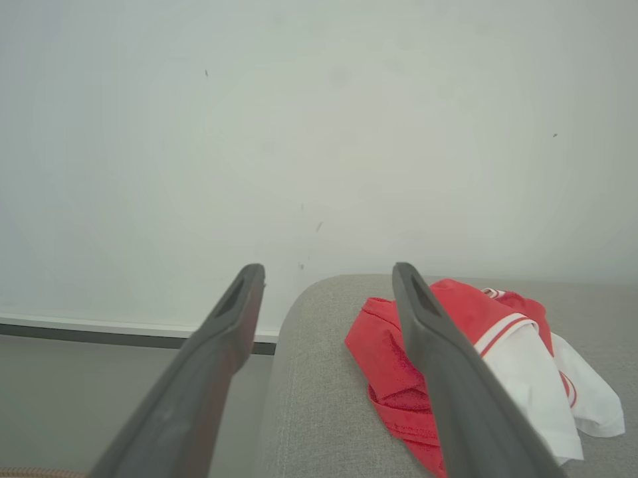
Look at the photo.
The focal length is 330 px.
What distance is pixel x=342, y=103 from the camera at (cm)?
50.1 centimeters
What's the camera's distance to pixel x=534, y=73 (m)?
0.451 meters
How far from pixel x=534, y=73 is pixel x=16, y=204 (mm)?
910 millimeters
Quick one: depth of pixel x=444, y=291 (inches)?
11.6 inches
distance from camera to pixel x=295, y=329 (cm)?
41.2 centimeters
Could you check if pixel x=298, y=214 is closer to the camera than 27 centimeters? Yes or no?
no
